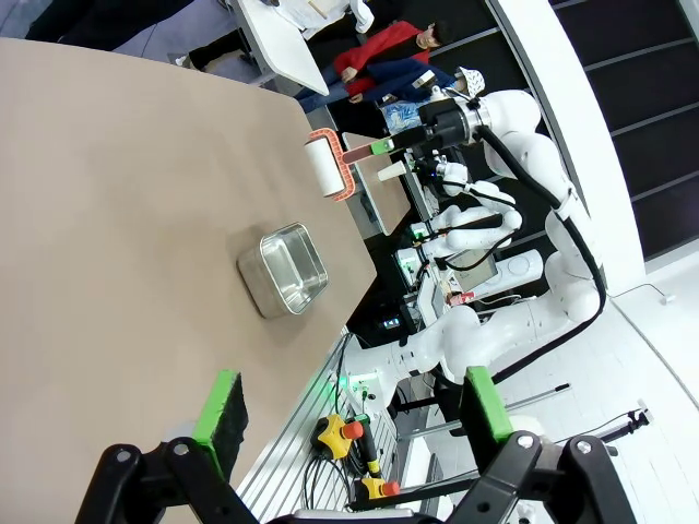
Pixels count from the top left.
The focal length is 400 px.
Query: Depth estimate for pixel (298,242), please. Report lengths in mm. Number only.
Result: 715
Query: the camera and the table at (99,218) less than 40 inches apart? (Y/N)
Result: Y
